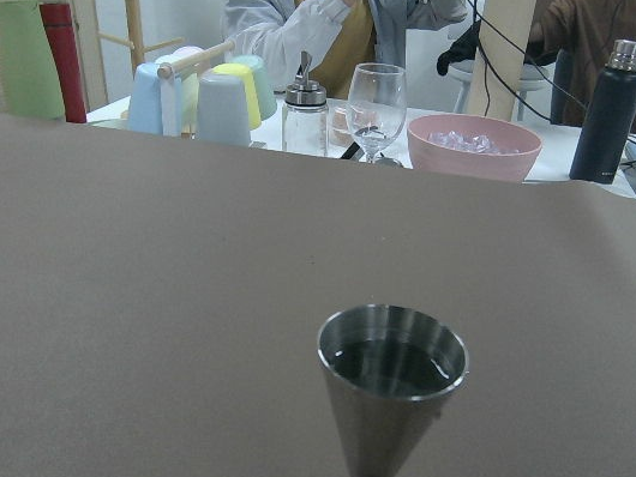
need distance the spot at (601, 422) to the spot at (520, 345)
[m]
Somewhere around 0.072 m.

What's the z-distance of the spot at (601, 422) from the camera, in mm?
It's roughly 303 mm from the lens.

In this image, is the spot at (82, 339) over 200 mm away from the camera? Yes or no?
Yes.

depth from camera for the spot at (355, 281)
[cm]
About 42.3 cm.

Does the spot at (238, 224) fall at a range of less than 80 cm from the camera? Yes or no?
Yes.

